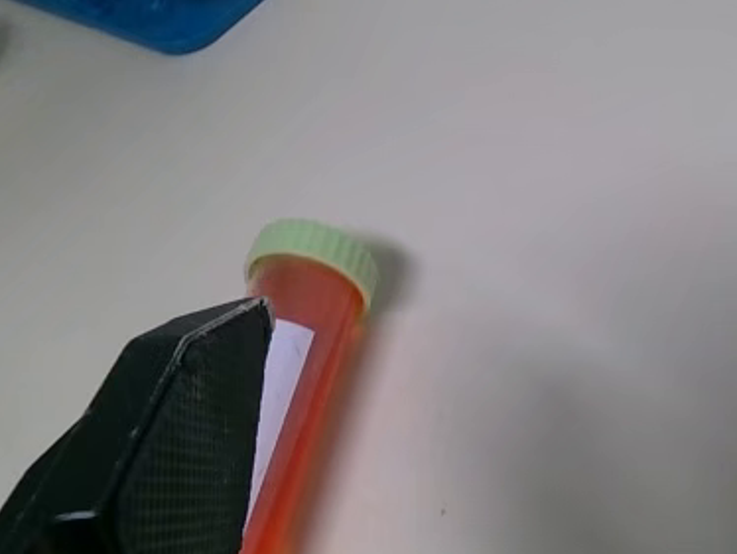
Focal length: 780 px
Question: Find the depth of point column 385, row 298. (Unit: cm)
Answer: Point column 385, row 298 is at a depth of 20.7 cm.

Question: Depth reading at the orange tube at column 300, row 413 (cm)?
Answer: In camera coordinates, the orange tube at column 300, row 413 has a depth of 17.9 cm.

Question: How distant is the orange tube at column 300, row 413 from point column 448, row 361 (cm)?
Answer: The distance of point column 448, row 361 from the orange tube at column 300, row 413 is about 3.9 cm.

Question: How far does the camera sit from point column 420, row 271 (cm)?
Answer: Looking through the camera, point column 420, row 271 is about 21.0 cm away.

